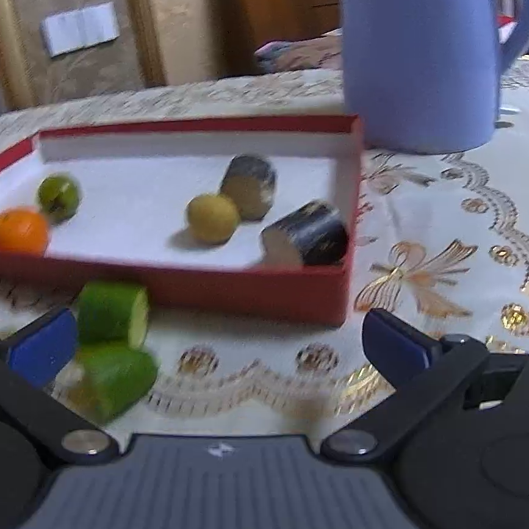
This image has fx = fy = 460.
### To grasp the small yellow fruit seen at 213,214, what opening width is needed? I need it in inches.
1.2 in

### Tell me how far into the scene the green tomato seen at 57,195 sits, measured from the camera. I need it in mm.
318 mm

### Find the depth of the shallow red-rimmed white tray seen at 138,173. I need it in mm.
385 mm

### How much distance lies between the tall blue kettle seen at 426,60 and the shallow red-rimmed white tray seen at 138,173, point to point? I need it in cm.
25.7 cm

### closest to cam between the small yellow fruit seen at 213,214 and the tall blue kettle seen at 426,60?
the small yellow fruit

